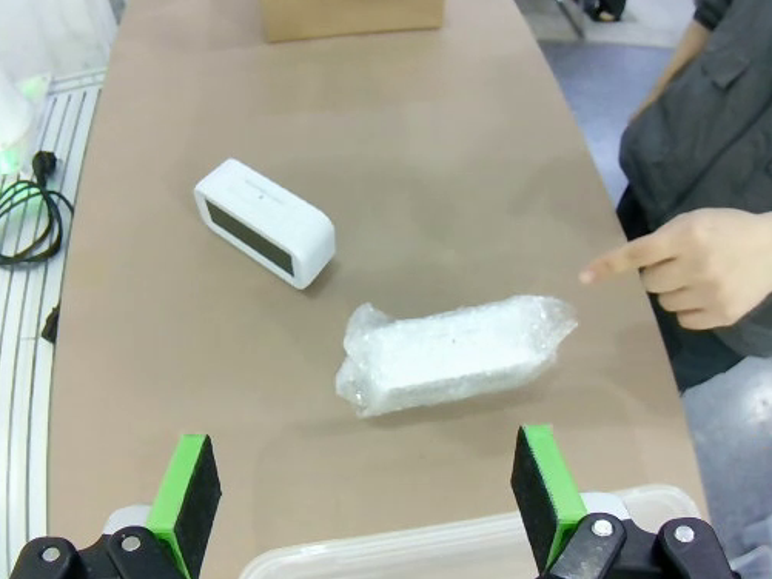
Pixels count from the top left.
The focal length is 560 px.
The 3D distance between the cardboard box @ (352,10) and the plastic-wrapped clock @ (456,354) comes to forty-nine centimetres.
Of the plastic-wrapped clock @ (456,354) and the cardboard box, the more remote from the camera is the cardboard box.
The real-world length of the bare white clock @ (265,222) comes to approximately fourteen centimetres.
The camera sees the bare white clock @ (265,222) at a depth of forty-eight centimetres.
